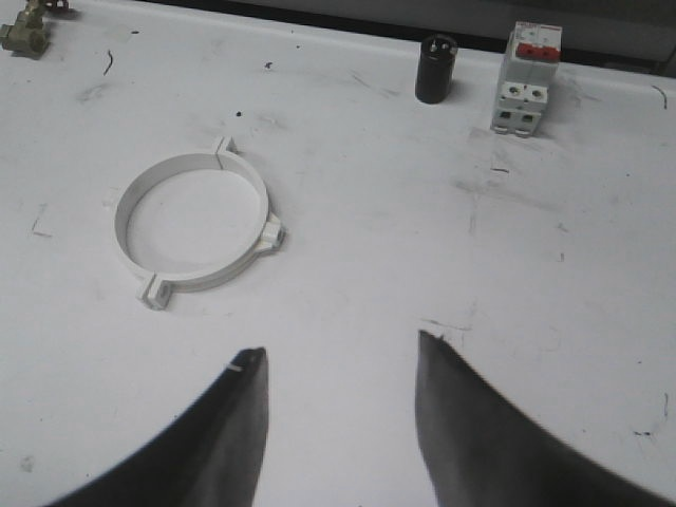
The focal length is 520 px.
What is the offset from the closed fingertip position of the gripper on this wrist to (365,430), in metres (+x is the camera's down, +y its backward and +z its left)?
(0.089, -0.218, -0.017)

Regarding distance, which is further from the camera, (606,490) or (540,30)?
(540,30)

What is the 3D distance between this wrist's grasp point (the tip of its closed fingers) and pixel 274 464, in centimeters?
23.9

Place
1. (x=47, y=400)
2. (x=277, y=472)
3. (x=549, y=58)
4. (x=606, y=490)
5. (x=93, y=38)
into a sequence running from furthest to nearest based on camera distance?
(x=93, y=38), (x=549, y=58), (x=47, y=400), (x=277, y=472), (x=606, y=490)

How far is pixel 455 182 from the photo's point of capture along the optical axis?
42.4cm

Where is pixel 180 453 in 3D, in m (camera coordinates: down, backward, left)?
(0.030, -0.074, 0.022)

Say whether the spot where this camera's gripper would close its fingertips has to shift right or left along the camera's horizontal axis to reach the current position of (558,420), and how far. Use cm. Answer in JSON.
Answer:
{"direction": "right", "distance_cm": 13.8}

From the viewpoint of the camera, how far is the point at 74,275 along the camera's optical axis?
15.64 inches

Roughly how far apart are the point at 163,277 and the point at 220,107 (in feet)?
0.592

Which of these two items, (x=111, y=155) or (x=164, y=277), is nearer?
(x=164, y=277)

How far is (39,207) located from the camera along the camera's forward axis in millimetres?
429

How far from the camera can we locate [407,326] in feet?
1.203

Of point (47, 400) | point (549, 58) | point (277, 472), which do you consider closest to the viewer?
point (277, 472)

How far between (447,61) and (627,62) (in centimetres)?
18.5

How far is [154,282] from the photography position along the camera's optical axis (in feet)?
1.218

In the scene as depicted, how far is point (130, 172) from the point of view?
443 millimetres

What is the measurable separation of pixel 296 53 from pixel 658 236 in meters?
0.349

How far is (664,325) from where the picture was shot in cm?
35.8

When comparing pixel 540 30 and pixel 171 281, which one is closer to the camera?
pixel 171 281

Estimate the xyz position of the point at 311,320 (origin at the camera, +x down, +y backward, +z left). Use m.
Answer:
(0.057, -0.372, 0.017)

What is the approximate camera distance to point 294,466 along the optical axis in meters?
0.326

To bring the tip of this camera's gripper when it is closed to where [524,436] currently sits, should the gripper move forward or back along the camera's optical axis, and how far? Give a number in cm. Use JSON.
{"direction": "back", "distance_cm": 4.1}

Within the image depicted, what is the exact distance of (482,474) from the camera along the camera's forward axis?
7.3cm

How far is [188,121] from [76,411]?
25.4cm

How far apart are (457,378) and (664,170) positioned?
41.5 cm

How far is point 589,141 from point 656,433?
23.2 cm

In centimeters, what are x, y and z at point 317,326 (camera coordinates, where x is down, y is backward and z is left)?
(6.1, -37.0, 1.2)
